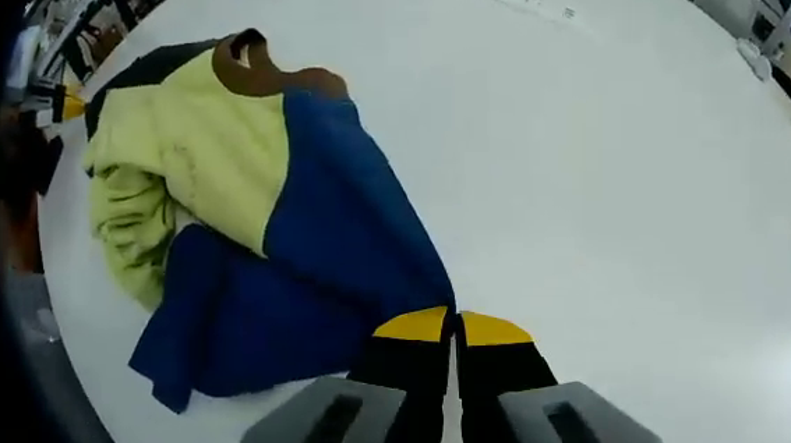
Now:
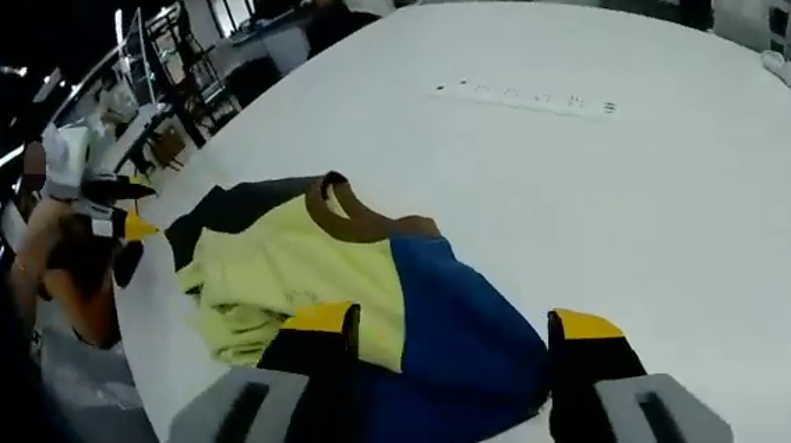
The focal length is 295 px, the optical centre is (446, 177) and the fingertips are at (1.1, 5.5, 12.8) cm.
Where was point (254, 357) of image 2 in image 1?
[130, 233]
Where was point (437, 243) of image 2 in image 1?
[341, 105]
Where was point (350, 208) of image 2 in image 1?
[259, 66]
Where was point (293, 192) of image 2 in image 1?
[204, 48]
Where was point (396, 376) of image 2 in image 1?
[262, 263]
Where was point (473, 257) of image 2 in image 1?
[380, 128]
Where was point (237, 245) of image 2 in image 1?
[129, 100]
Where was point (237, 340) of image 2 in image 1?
[114, 210]
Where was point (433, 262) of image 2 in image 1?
[328, 123]
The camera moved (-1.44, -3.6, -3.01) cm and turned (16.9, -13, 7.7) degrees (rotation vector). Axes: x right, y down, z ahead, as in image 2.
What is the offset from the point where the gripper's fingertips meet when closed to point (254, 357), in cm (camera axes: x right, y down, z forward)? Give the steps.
Same point in image 1: (130, 233)
Lens distortion: too large to triangulate
Estimated depth ~ 14.1 cm
Right of the camera ~ -13.1 cm
Down from the camera ~ 12.3 cm
Offset = (right, down, depth) - fingertips = (-13.1, 12.3, 14.1) - (1.1, 5.5, 12.8) = (-14.2, 6.8, 1.3) cm
Would the fingertips close on that exact spot? no
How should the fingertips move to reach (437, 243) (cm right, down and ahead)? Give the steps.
Same point in image 1: (341, 105)
Lens distortion: too large to triangulate
Estimated depth ~ 20.3 cm
Right of the camera = (x - centre x) * depth / focal length = (437 - 446) * 20.3 / 295 = -0.6 cm
Down from the camera = (y - centre y) * depth / focal length = (243 - 177) * 20.3 / 295 = 4.5 cm
Offset = (right, down, depth) - fingertips = (-0.6, 4.5, 20.3) - (1.1, 5.5, 12.8) = (-1.7, -1.0, 7.5) cm
Would the fingertips close on that exact spot? no
